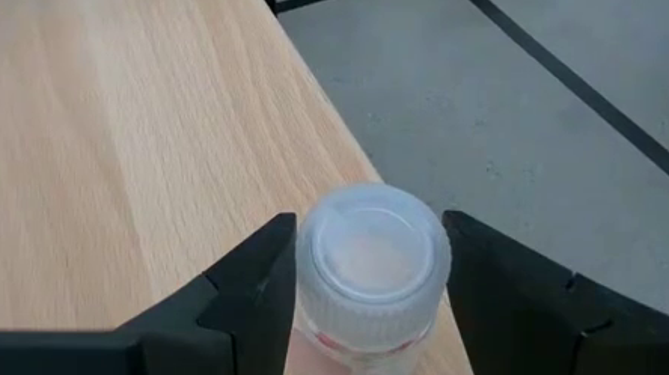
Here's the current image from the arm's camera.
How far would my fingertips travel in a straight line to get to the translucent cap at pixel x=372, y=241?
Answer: Around 0.7 centimeters
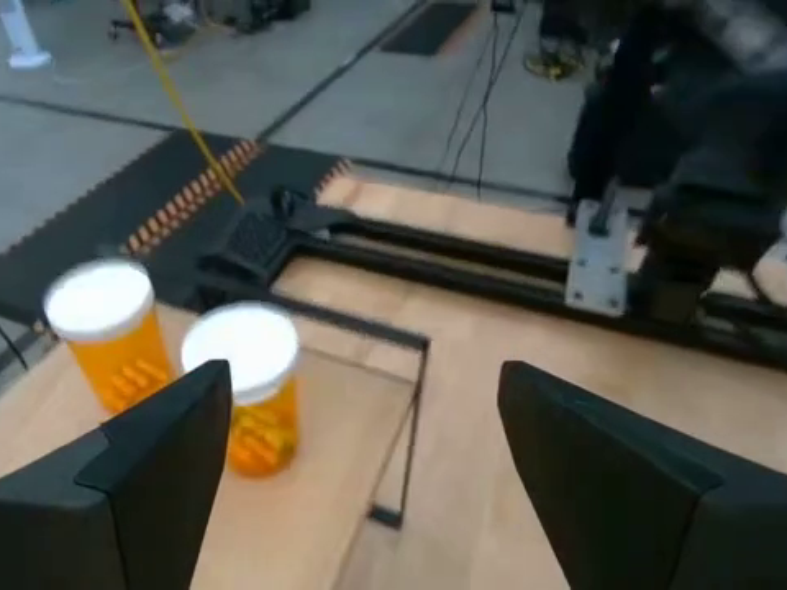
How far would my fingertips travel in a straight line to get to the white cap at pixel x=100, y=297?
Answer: Around 15.8 centimeters
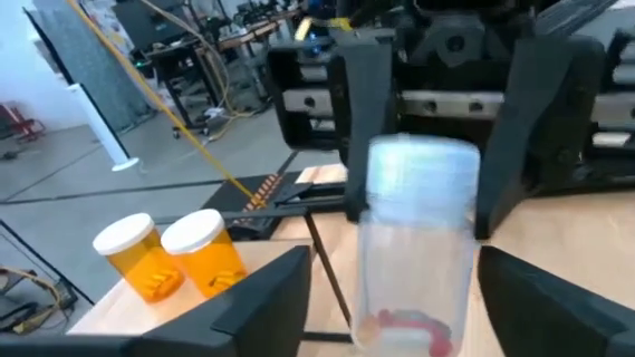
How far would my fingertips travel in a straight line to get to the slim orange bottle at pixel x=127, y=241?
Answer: Around 25.5 centimeters
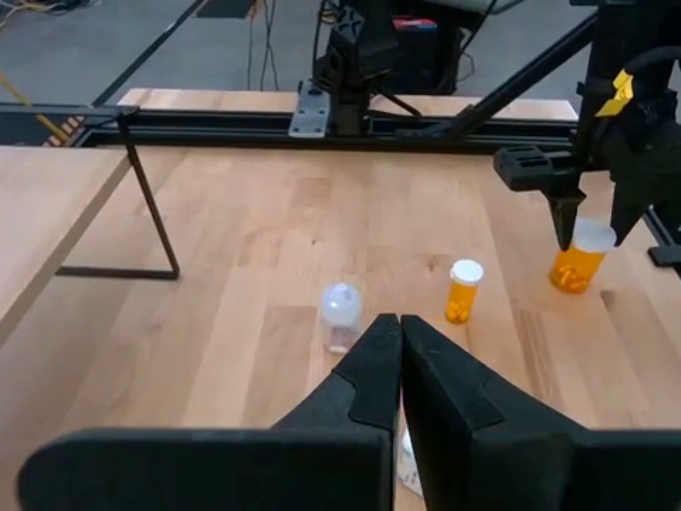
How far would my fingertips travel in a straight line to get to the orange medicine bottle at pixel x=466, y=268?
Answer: Around 29.6 centimeters
